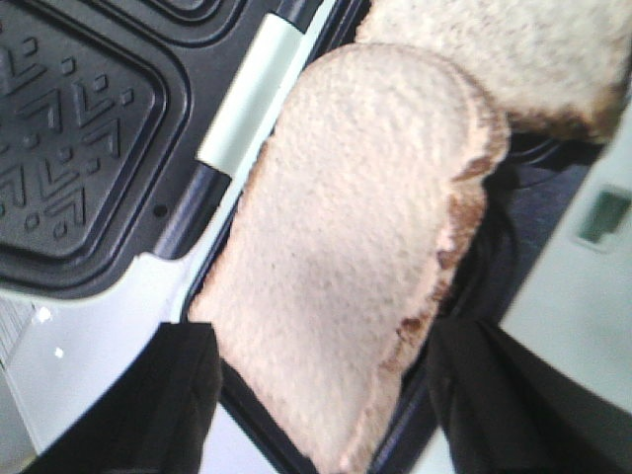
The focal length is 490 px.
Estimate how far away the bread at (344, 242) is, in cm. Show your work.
Real size ≈ 14.0 cm
Edge pixels: (269, 411), (429, 54)
Size in the image = sqrt((429 - 269)^2 + (411 - 54)^2) = 391 px
Distance = focal length * real size / size in the image = 490 * 14.0 / 391 = 17.5 cm
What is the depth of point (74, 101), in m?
0.21
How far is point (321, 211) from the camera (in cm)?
18.5
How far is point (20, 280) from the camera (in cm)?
21.6
